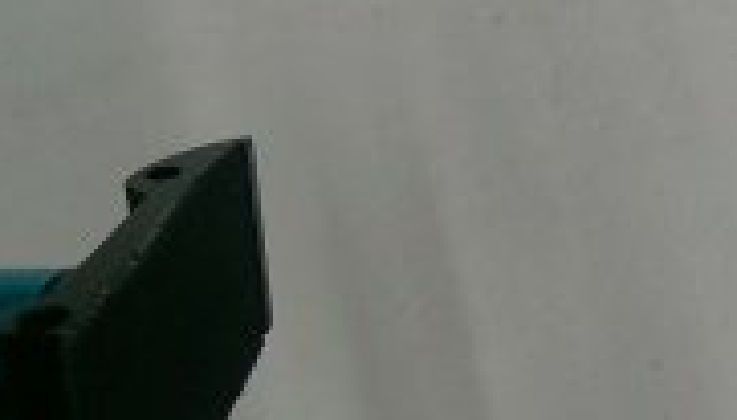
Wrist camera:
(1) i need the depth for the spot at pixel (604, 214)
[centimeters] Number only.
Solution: 19.8
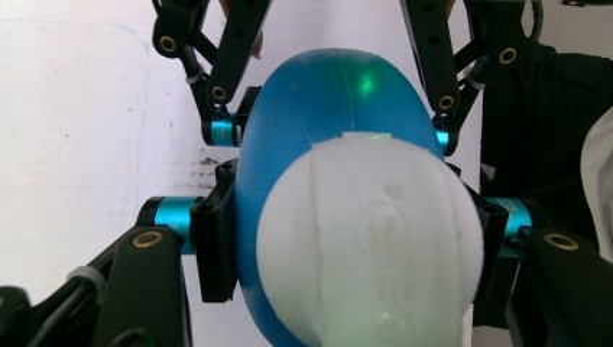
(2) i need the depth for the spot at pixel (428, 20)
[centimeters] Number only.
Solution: 9.8
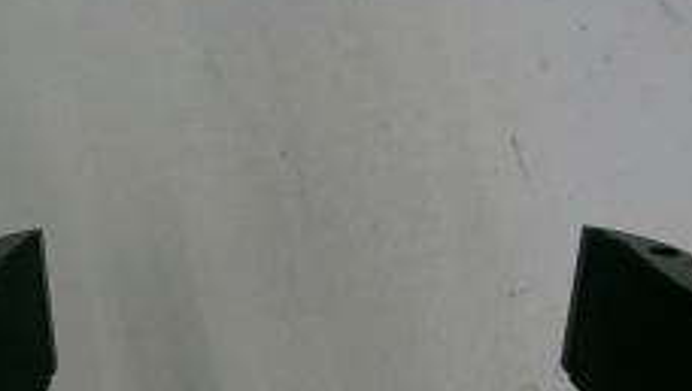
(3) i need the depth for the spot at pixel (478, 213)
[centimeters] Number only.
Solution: 20.3
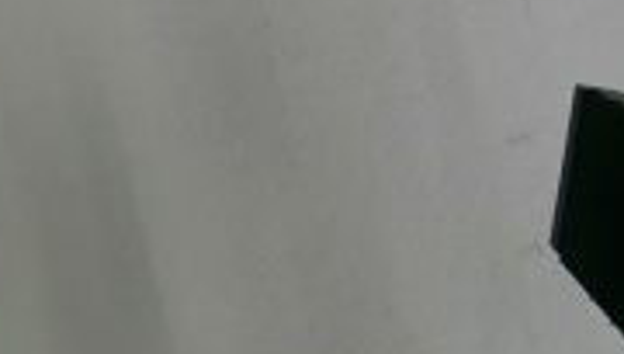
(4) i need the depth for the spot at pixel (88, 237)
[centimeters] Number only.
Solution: 16.9
